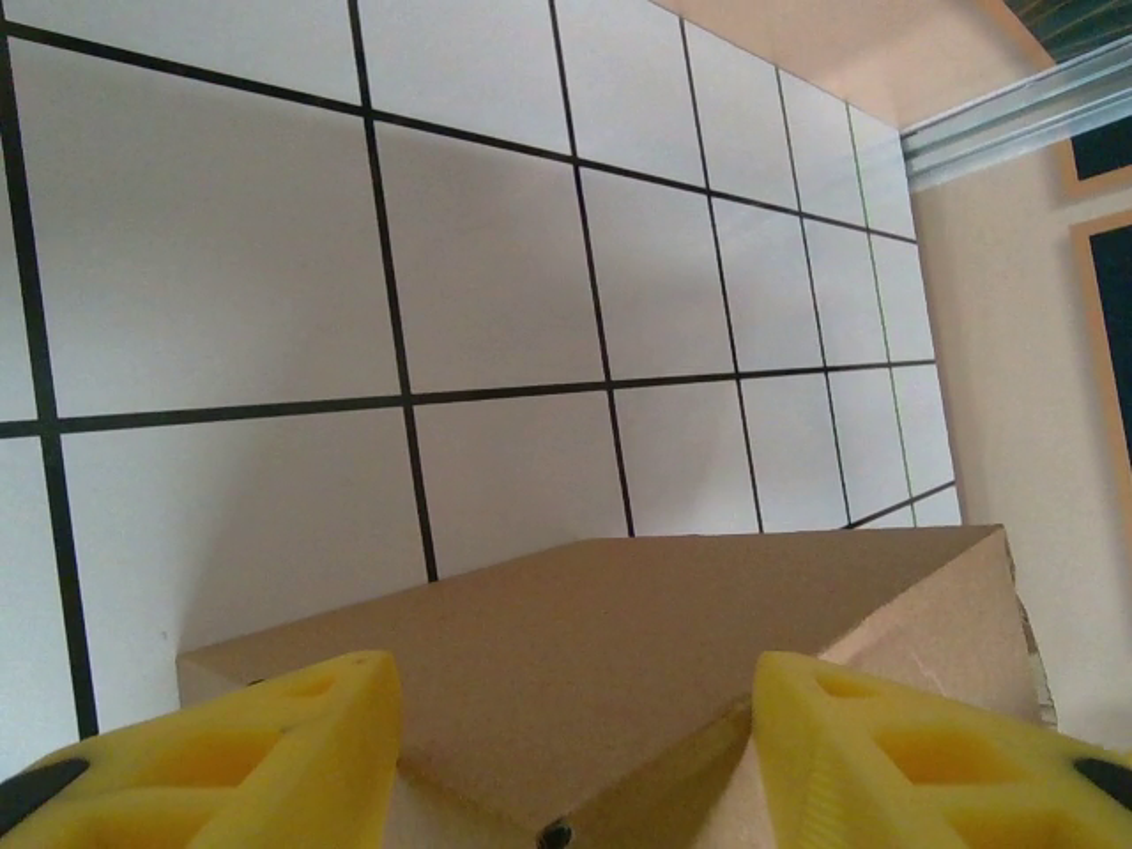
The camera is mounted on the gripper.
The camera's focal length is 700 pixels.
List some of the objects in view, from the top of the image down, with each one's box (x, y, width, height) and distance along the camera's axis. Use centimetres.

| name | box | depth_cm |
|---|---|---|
| silver metal rail | [902, 35, 230, 156] | 50.2 |
| dark wooden framed panel | [1072, 210, 60, 345] | 52.3 |
| brown cardboard box | [179, 527, 857, 322] | 10.5 |

